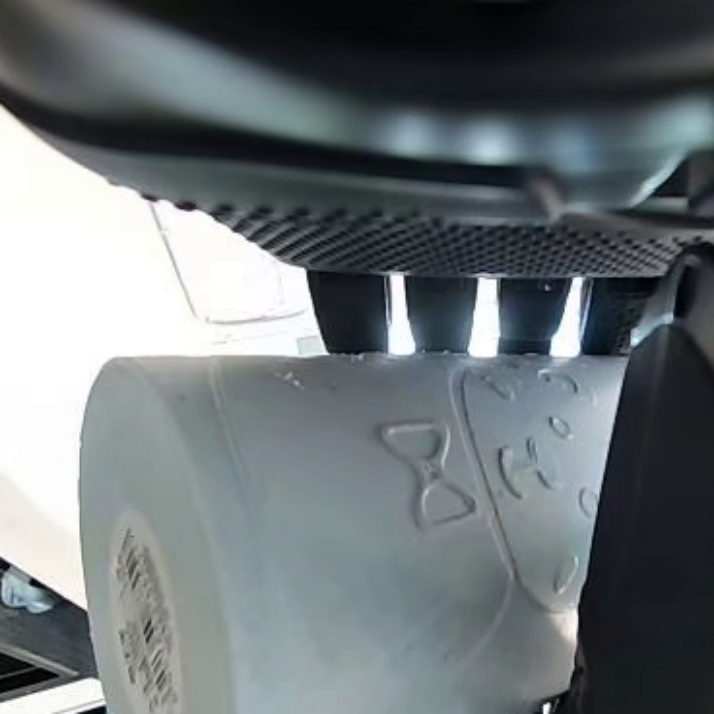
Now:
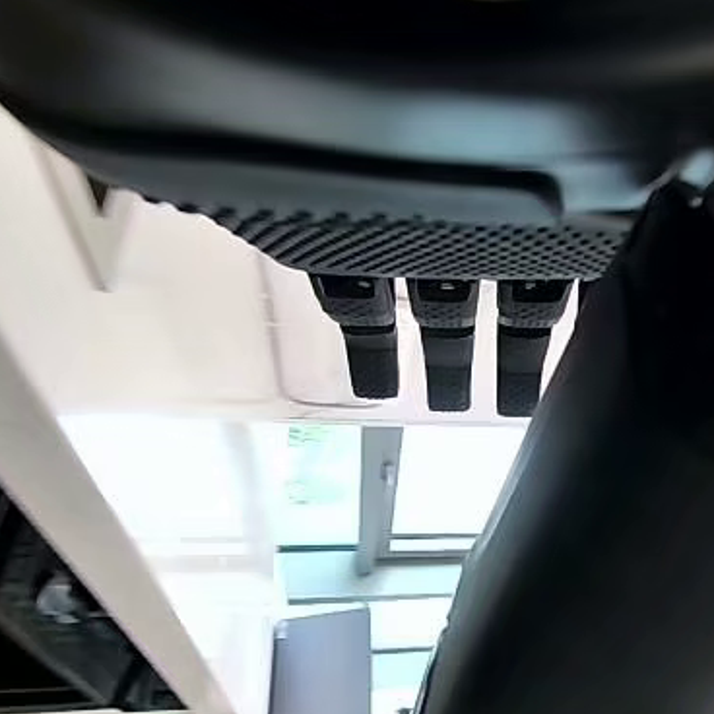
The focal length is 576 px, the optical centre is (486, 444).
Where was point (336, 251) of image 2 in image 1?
on the gripper
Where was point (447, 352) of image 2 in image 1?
moved
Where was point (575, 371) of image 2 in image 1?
on the gripper
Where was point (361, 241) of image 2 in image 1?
on the gripper
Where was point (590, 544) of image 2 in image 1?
on the gripper
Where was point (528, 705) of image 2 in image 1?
on the gripper
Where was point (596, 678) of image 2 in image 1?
on the gripper
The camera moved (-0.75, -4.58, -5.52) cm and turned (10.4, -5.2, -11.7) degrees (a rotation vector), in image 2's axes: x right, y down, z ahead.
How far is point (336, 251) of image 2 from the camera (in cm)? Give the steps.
Same point in image 1: it moves with the camera, so can't triangulate
Depth by eye ~ 8.5 cm
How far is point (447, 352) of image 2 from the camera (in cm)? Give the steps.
Same point in image 1: it moved, so can't triangulate
Depth by eye ~ 16.3 cm
